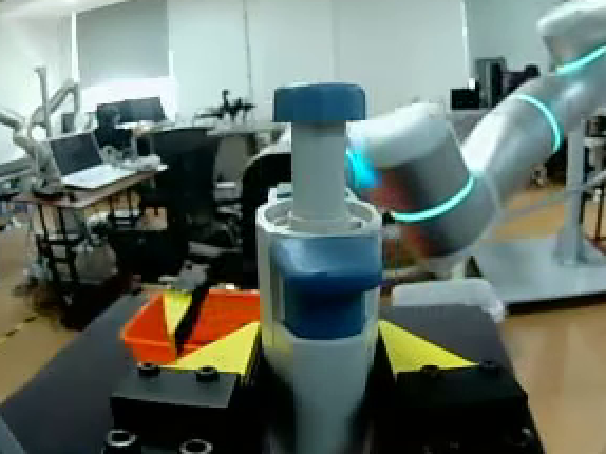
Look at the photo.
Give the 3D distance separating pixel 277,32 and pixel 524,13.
around 304 centimeters

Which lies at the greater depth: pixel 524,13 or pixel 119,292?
pixel 524,13

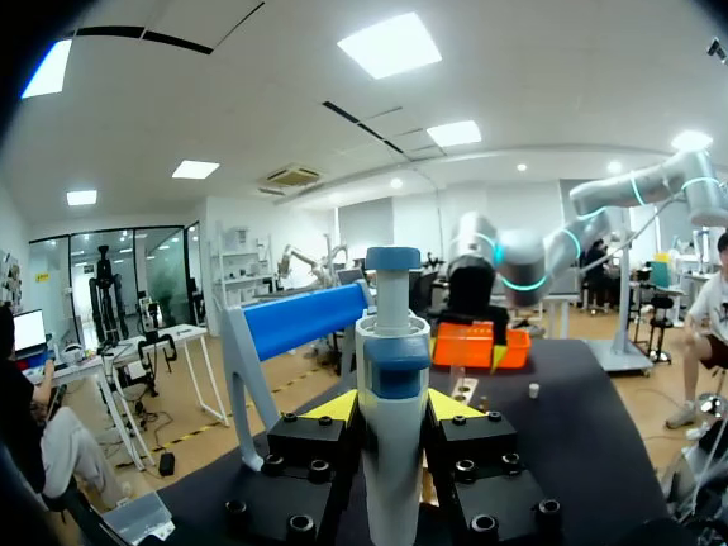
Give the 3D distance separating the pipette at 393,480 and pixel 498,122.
around 350 centimeters

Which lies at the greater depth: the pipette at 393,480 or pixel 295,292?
pixel 295,292

